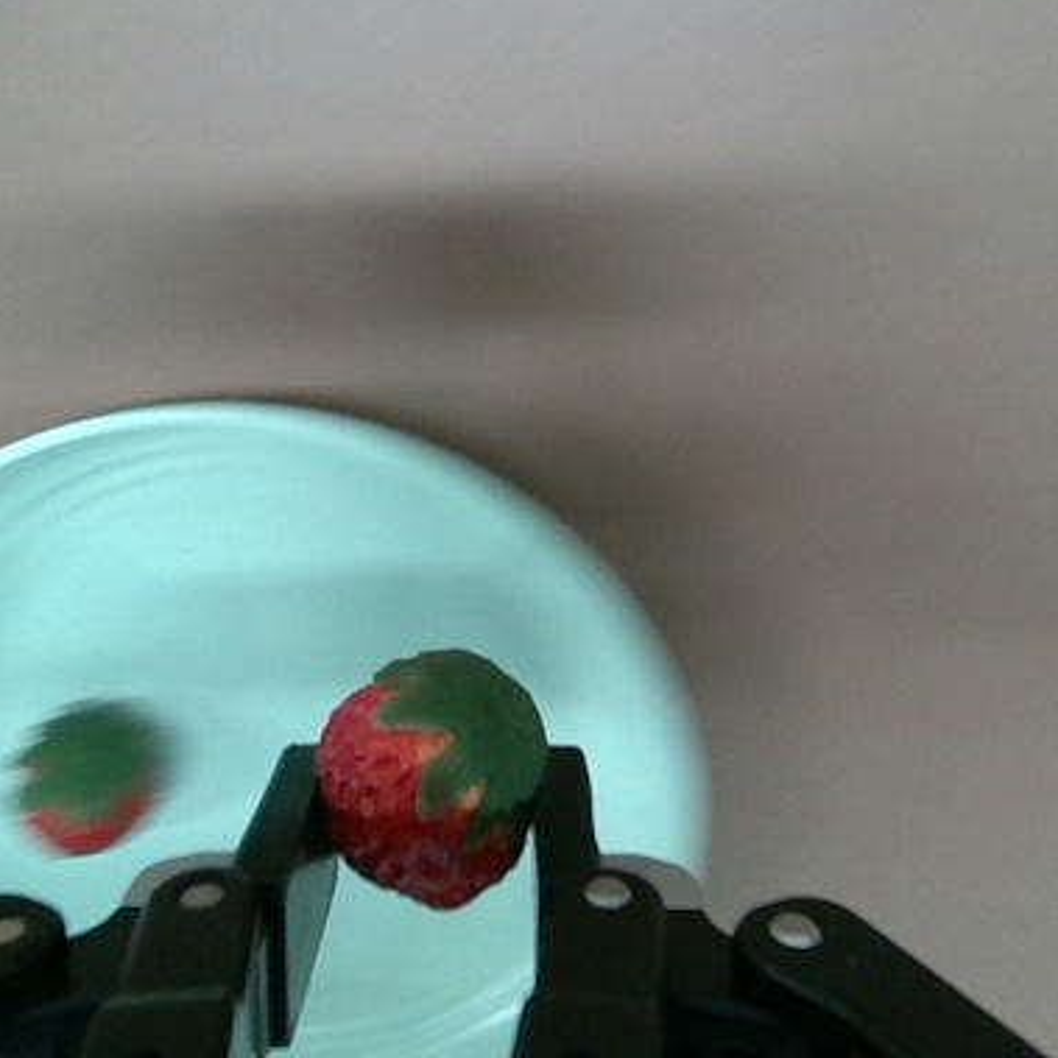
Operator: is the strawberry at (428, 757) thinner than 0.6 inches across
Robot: no
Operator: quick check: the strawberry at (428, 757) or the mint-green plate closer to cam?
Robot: strawberry
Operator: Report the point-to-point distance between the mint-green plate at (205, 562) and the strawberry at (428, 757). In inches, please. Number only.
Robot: 4.5
